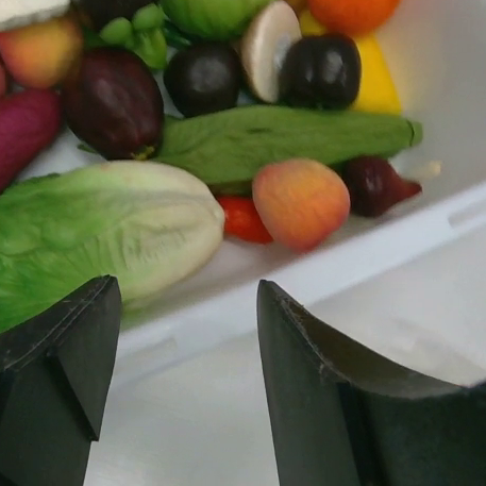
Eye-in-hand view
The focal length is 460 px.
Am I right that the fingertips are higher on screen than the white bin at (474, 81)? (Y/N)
N.
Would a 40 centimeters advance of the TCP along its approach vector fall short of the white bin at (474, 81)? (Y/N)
N
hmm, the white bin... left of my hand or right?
Pretty sure it's right.
